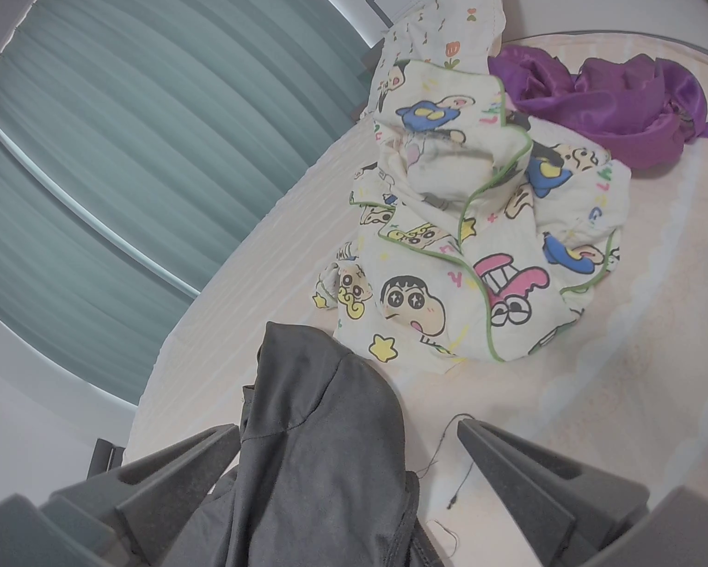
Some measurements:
<question>How long would a straight line from the spot at pixel column 237, row 215 to the spot at pixel column 247, row 224 be?
[A] 0.74 m
[B] 0.08 m
[C] 0.17 m
[D] 0.35 m</question>
<answer>B</answer>
<question>Is the gap between the camera and the spot at pixel column 313, row 449 smaller than 0.4 m?
[A] Yes
[B] No</question>
<answer>A</answer>
<question>From where the camera sits, does the spot at pixel column 384, row 395 lie nearer than the spot at pixel column 175, row 274?
[A] Yes
[B] No</question>
<answer>A</answer>
<question>Report the depth value at the spot at pixel column 340, row 135.
[A] 0.73 m
[B] 1.28 m</question>
<answer>B</answer>
<question>Can you tell how far the spot at pixel column 314, row 127 is from the camera?
[A] 1.21 m
[B] 0.73 m</question>
<answer>A</answer>
<question>depth of the spot at pixel column 247, row 224
[A] 0.69 m
[B] 1.34 m</question>
<answer>B</answer>
<question>is the spot at pixel column 237, row 215 closer than 1 m to the camera
[A] No
[B] Yes</question>
<answer>A</answer>
